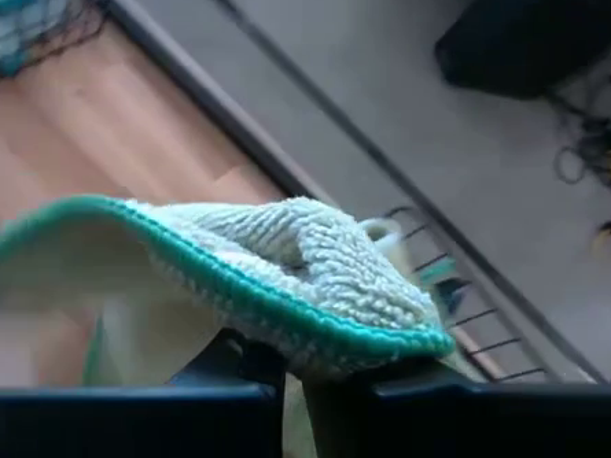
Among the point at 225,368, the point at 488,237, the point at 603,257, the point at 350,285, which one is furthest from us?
the point at 603,257

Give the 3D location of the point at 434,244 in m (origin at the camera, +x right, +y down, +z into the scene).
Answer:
(0.484, 0.059, 1.763)

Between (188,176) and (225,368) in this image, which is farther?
(188,176)

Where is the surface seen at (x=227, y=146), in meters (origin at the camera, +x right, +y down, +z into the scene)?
(-0.085, -0.090, 0.476)

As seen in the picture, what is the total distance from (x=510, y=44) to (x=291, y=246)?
92.24 inches

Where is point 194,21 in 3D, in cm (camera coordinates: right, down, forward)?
(-44.4, -83.0, 172.7)

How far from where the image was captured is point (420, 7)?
8.160 ft

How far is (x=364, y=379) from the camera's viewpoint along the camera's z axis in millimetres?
63

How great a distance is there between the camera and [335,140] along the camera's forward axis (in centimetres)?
178.2

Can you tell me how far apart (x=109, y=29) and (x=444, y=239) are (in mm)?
1554

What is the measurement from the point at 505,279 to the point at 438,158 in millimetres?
568

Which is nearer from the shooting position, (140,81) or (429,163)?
(140,81)

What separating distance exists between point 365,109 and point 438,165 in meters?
0.396

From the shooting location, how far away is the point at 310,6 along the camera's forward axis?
2093mm

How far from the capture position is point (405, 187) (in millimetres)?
1842

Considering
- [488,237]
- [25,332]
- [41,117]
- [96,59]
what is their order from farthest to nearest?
[488,237] > [96,59] > [41,117] > [25,332]

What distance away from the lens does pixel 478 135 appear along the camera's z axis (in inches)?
86.77

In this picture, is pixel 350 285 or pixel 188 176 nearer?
pixel 350 285

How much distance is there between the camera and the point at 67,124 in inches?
15.92

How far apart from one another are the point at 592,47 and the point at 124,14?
2.370 m

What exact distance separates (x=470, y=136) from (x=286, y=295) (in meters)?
2.274

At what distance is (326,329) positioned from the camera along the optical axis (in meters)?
0.075

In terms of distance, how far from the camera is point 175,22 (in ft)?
5.506
